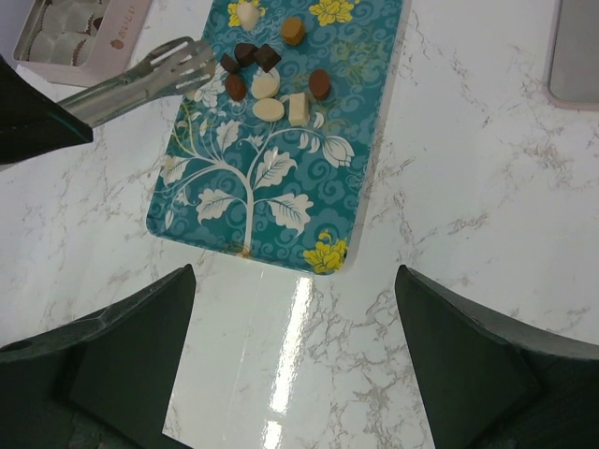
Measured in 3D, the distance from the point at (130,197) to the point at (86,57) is 25 cm.
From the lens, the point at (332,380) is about 36 cm away.
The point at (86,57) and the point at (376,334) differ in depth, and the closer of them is the point at (376,334).
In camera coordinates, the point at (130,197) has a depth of 51 cm.
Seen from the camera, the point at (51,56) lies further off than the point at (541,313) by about 26 cm.
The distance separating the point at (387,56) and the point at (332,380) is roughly 36 cm.
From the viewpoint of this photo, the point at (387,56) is 41 cm away.
